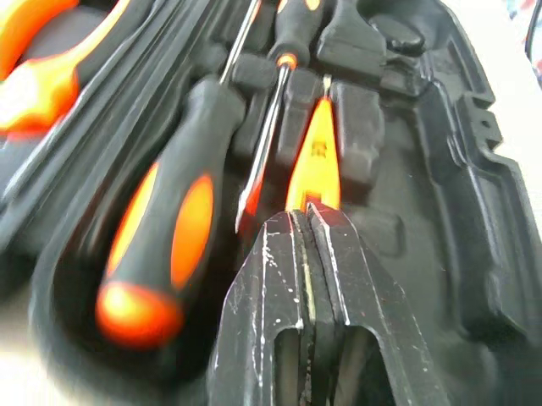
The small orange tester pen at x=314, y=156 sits 0.12 meters from the camera.
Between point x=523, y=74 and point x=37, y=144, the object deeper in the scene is point x=523, y=74.
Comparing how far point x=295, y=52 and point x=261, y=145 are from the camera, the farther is point x=295, y=52.
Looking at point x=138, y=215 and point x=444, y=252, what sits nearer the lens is point x=138, y=215.
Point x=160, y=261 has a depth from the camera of 0.08 meters.
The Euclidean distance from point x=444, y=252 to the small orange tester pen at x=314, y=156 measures 0.06 meters.
